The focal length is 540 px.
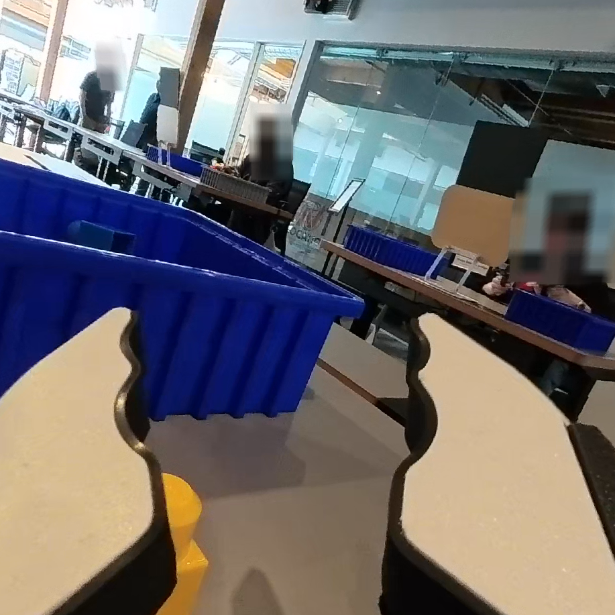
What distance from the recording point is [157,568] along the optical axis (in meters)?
0.067

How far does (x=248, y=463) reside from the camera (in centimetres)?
31.9

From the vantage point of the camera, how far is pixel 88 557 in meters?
0.063

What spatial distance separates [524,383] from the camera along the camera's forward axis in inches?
3.95
